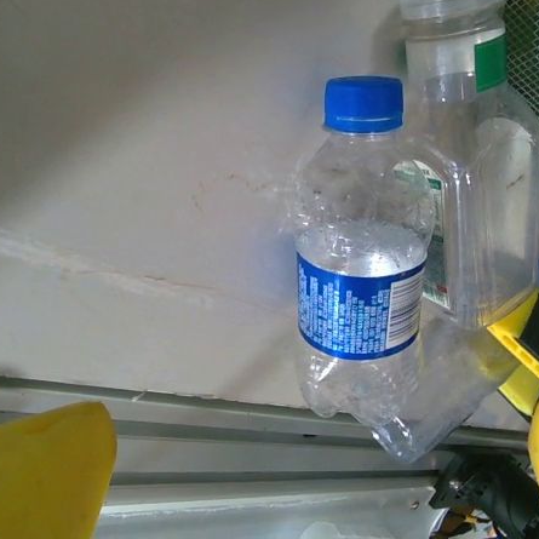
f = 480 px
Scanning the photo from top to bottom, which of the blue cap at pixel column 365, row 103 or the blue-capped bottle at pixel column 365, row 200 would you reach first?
the blue cap

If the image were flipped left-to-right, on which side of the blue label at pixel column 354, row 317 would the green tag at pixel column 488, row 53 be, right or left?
left

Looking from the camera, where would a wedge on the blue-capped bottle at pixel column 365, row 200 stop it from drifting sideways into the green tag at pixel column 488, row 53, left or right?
right

